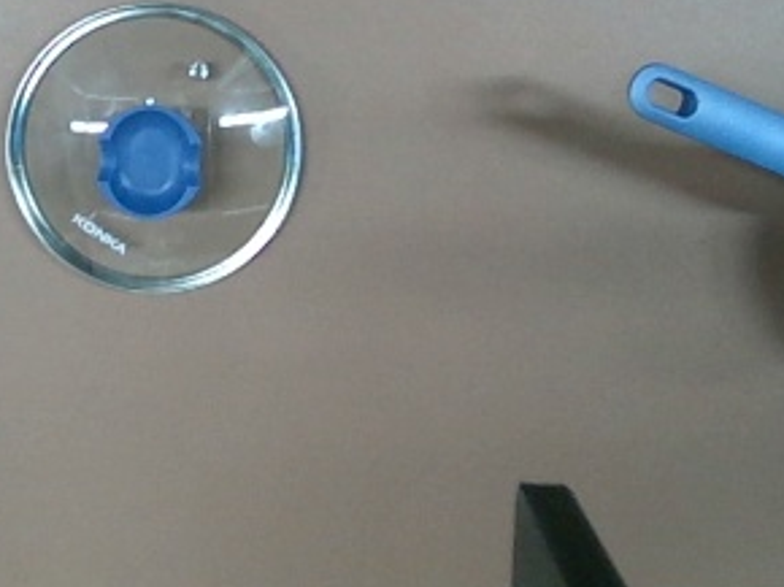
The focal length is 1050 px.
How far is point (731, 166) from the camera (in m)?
0.646
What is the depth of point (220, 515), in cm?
65.1
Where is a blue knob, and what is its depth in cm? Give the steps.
Location: (152, 150)
Edge pixels: (150, 106), (150, 217)
Size in the image = 217 - 106 = 111 px
Physical size ~ 6.0 cm
Distance = focal length * physical size / size in the image = 1050 * 6.0 / 111 = 56.8 cm
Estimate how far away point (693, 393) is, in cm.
66.1
